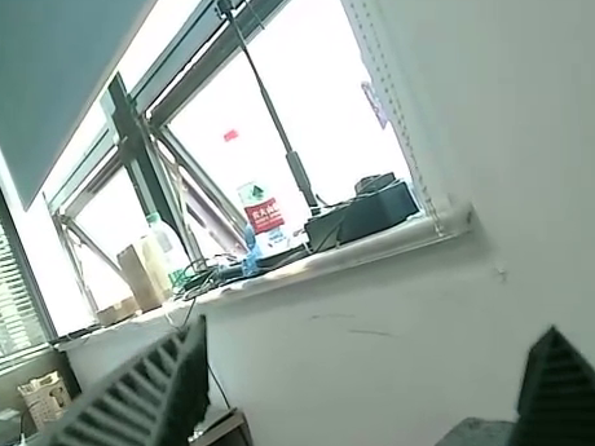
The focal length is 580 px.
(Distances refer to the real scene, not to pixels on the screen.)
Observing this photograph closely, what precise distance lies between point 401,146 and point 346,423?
50.2 cm

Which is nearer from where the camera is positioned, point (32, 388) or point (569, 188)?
point (569, 188)

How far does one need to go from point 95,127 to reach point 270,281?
39.16 inches

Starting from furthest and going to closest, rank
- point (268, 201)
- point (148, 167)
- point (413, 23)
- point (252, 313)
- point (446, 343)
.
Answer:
point (148, 167) > point (252, 313) > point (268, 201) > point (446, 343) > point (413, 23)

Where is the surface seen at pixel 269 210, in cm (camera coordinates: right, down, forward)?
(-4.8, -2.2, 99.7)

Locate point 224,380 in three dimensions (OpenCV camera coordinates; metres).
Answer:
(-0.160, 0.346, 1.269)

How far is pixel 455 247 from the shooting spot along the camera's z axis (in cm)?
72.0

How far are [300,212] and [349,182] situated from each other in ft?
0.351

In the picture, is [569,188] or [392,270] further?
[392,270]

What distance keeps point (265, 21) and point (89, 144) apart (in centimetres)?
95.7

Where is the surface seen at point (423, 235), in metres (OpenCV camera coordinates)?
(0.153, 0.016, 0.719)

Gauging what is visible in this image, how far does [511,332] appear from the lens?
2.276 ft

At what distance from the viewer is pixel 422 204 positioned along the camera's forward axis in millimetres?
725

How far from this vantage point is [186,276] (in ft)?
4.335

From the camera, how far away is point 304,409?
106.2 centimetres

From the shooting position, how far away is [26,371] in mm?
2068

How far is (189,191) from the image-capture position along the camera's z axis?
5.032 ft

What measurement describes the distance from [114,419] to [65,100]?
1.497 m

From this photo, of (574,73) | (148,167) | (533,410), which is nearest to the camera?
(533,410)

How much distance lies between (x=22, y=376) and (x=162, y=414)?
7.412 ft

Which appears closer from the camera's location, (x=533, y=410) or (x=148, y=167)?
(x=533, y=410)

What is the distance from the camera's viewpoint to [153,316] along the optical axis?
1372mm

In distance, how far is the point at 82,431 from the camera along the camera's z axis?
0.087 meters
